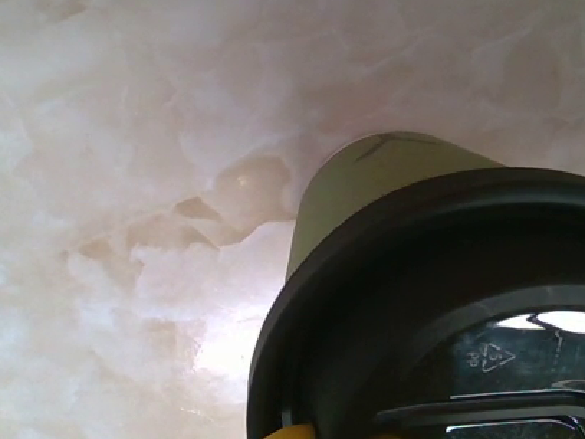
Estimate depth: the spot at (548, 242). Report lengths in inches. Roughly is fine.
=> 3
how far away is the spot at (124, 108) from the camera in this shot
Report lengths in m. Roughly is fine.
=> 0.18
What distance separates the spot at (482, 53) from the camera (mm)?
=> 184
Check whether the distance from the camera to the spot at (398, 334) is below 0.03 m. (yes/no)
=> no
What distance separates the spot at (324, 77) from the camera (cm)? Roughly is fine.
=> 18
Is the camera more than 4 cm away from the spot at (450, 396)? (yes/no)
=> yes
